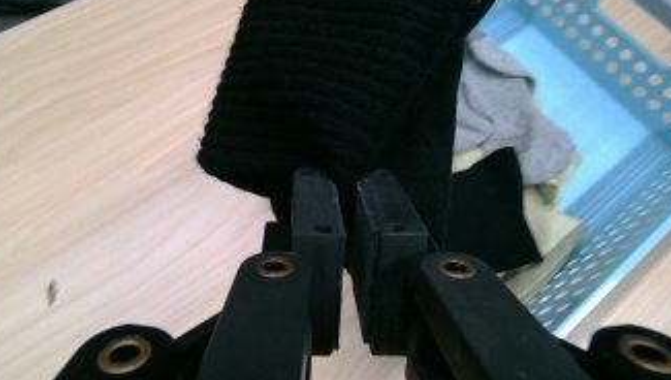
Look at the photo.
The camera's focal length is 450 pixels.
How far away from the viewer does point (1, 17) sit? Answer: It's 1.141m away.
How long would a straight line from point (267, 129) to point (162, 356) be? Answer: Best guess: 0.065m.
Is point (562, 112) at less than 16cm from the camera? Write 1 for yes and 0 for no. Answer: 0
